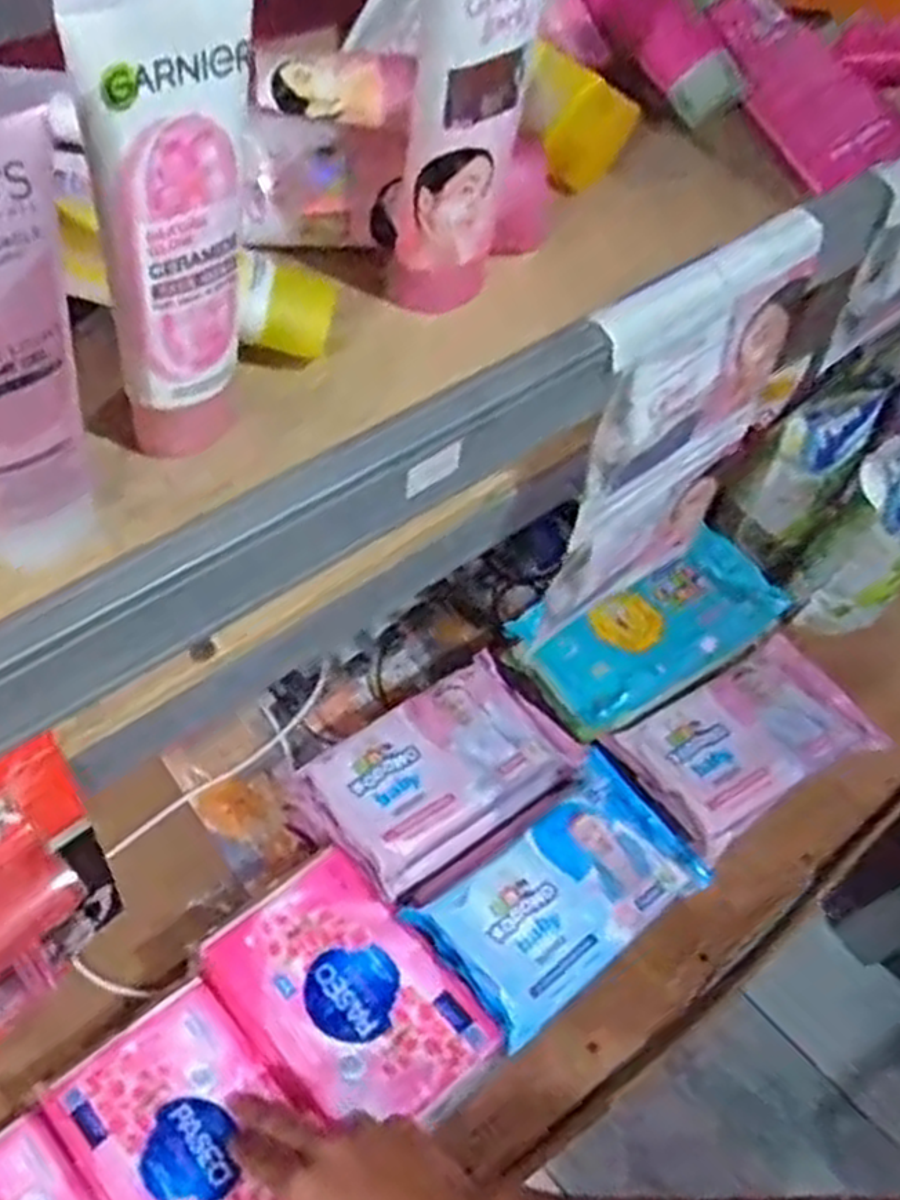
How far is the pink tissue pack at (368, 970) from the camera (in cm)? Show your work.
Edges: (266, 896), (437, 1118)
Physical span ~ 16.9 cm
Span in the image = sqrt((437 - 266)**2 + (1118 - 896)**2) = 280 px
Focal length ~ 1010 px
Distance = focal length * physical span / span in the image = 1010 * 16.9 / 280 = 61.0 cm
